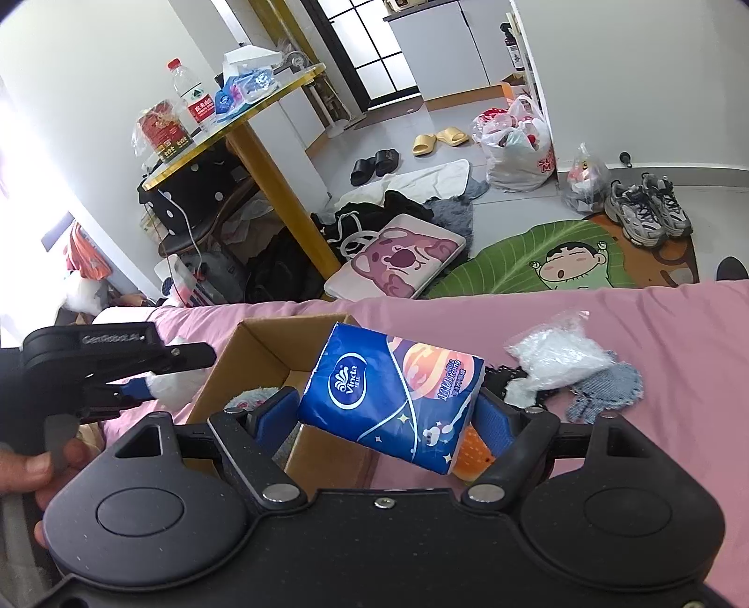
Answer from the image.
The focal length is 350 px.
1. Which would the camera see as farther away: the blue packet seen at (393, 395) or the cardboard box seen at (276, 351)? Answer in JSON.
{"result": "cardboard box"}
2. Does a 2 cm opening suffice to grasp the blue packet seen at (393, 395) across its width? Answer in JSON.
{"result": false}
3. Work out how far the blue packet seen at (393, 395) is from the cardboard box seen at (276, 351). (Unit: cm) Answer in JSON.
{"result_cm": 27.8}
